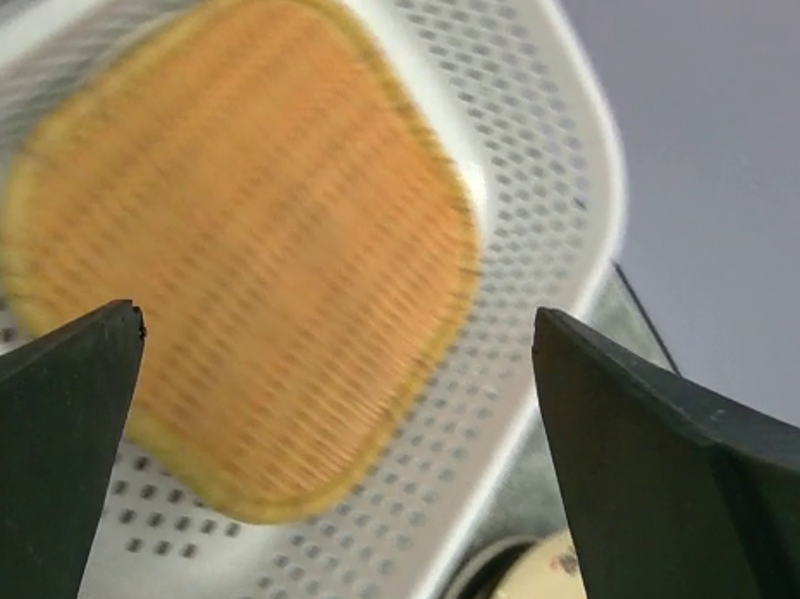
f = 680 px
In which direction and by how much should the end effector translate sideways to align with the woven orange-brown plate at (250,183)? I need it in centimetres. A rough figure will do. Answer in JSON. Count right as positive.
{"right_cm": -4}
If we only count the gripper's forward direction, how far is the woven orange-brown plate at (250,183) from the fingertips? I need it in centimetres. A rough figure will do. Answer in JSON.
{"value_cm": 12}
